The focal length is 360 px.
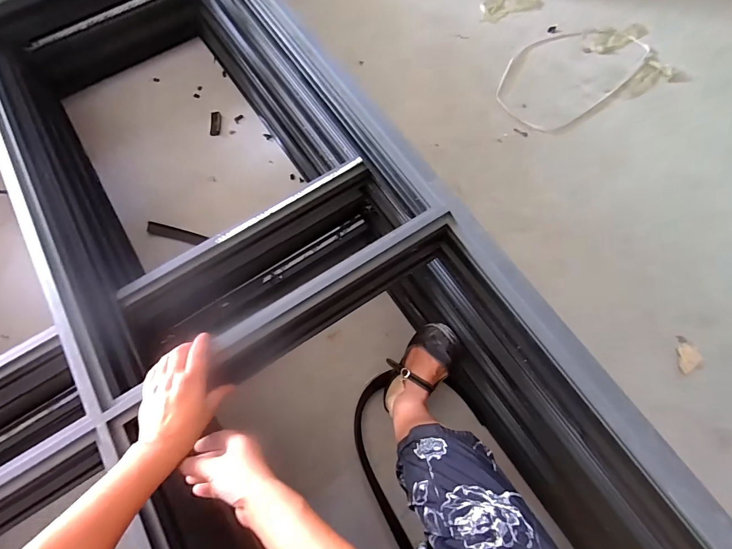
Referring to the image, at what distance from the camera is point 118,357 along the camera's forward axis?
54.6cm

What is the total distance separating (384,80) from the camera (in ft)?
3.832

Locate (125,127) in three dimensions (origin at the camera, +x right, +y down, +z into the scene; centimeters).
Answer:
(-73.1, -44.6, 109.5)

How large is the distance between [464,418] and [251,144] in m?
0.969

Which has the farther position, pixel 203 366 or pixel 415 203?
pixel 415 203

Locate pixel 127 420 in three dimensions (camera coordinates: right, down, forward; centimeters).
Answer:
(-32.3, 19.9, 48.8)

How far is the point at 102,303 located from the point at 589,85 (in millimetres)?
1455

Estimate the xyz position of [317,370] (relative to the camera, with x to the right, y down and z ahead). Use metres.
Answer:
(-0.119, 0.236, 0.884)

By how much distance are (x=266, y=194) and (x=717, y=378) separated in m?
1.380

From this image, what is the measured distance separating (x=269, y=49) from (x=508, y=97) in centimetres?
75.3

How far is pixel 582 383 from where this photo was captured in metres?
0.491

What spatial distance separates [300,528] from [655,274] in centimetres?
111.1

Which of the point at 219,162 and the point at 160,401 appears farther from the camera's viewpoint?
the point at 219,162

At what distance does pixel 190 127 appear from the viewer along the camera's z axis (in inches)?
43.74

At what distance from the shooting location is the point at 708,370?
1030 mm

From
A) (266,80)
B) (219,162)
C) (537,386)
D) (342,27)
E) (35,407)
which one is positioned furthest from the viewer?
(342,27)

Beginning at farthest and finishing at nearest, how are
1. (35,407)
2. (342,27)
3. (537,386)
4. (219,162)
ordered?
(342,27), (219,162), (35,407), (537,386)

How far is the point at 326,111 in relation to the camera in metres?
0.742

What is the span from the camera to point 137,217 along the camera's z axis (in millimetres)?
1011

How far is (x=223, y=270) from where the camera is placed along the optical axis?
73.8 cm

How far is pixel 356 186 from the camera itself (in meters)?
0.743

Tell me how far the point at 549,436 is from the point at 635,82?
1.209 metres

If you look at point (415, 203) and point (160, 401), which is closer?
point (160, 401)
